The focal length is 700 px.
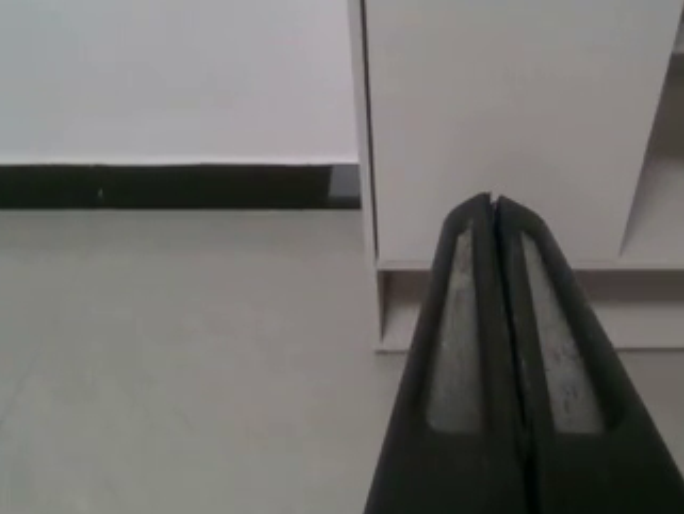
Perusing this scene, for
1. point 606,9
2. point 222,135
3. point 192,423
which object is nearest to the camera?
point 606,9

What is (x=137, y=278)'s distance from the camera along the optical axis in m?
0.884

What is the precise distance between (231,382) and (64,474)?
172 millimetres

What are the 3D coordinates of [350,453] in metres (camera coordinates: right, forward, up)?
(0.010, 0.690, -0.191)

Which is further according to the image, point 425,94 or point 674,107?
point 674,107

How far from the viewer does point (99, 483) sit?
27.26 inches

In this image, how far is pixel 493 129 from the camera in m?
0.553

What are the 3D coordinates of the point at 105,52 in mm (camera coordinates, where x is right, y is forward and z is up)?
(-265, 835, 233)

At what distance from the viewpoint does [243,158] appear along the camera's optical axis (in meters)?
0.919

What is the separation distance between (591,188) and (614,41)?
0.457ft

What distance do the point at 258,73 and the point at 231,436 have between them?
0.410 m

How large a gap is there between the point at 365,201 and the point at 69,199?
0.523 metres

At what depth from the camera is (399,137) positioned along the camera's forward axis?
56.0 centimetres

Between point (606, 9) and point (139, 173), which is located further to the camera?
point (139, 173)

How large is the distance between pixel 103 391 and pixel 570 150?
0.532m

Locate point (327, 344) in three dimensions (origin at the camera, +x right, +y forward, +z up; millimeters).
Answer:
(-14, 789, -96)

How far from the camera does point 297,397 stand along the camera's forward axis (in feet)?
2.429

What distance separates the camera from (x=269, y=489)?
26.42 inches

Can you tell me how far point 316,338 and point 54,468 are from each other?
281mm

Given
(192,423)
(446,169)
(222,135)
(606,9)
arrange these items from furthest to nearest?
1. (222,135)
2. (192,423)
3. (446,169)
4. (606,9)

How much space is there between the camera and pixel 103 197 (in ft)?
3.164

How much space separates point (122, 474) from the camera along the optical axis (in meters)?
0.695

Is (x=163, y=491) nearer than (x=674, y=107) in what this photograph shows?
Yes
